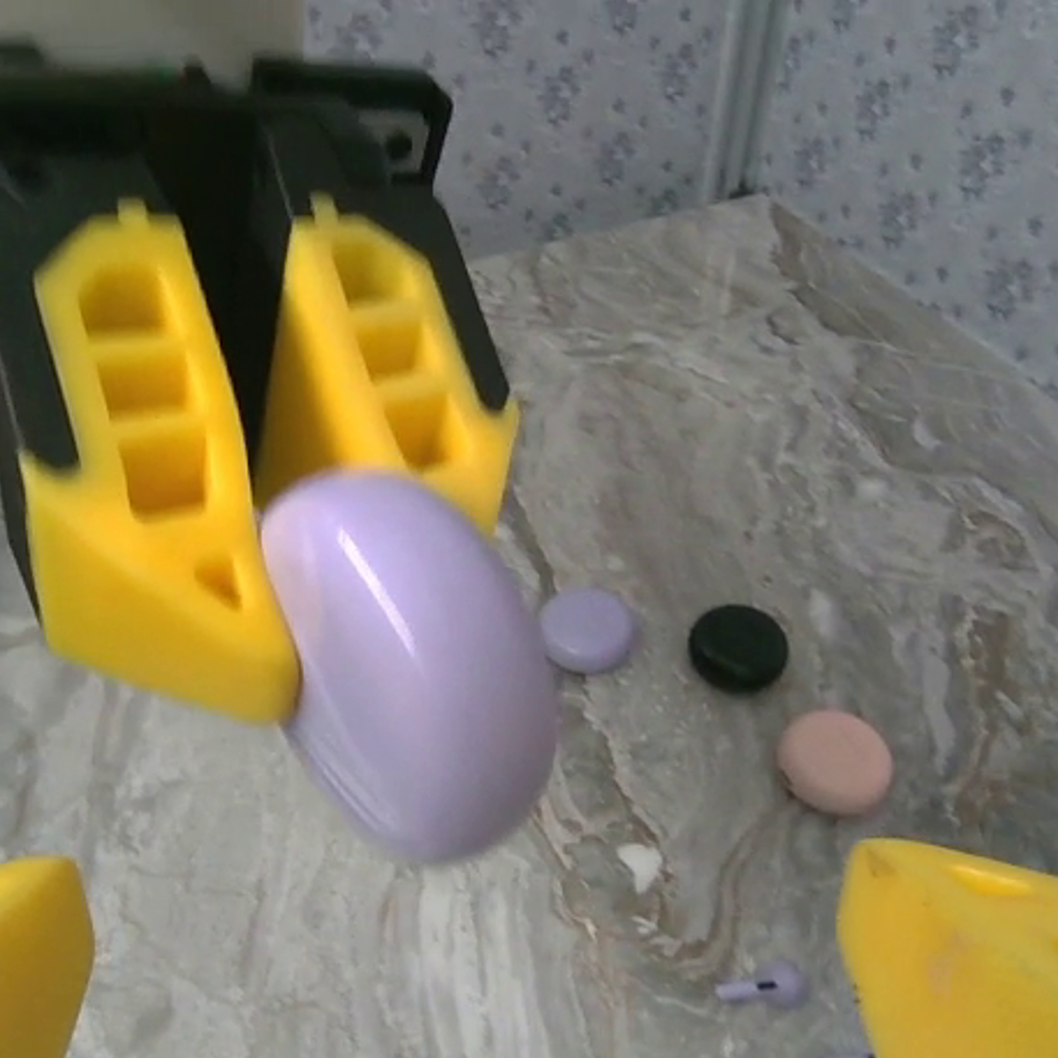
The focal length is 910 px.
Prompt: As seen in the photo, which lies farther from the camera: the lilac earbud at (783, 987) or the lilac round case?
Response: the lilac earbud

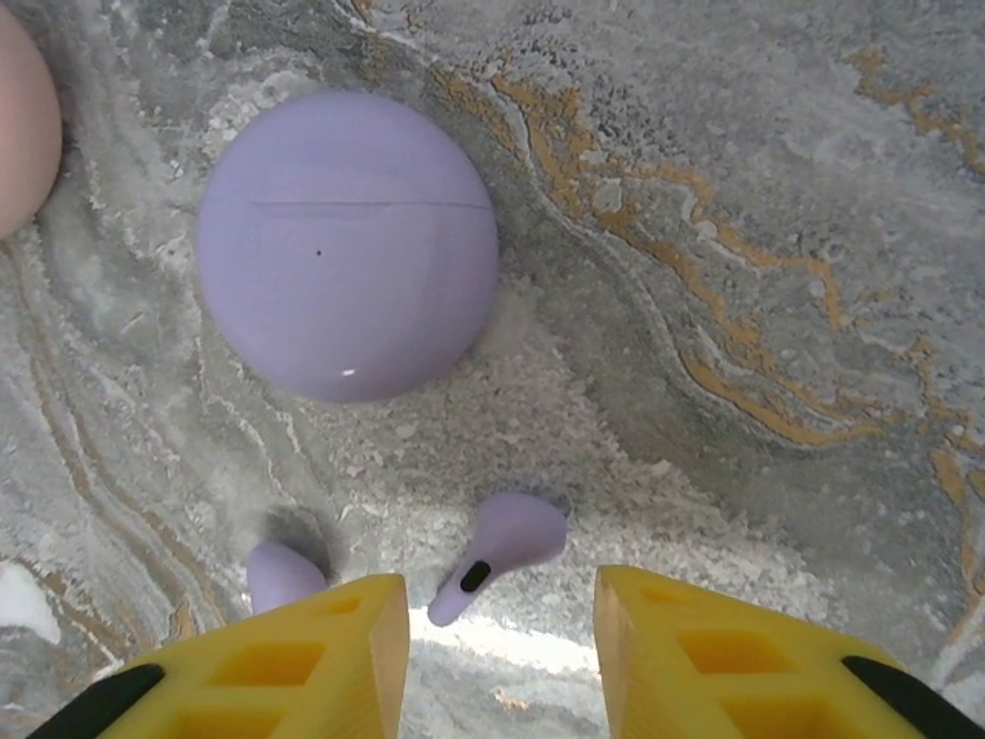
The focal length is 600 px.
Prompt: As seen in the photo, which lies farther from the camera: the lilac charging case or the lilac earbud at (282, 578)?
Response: the lilac earbud

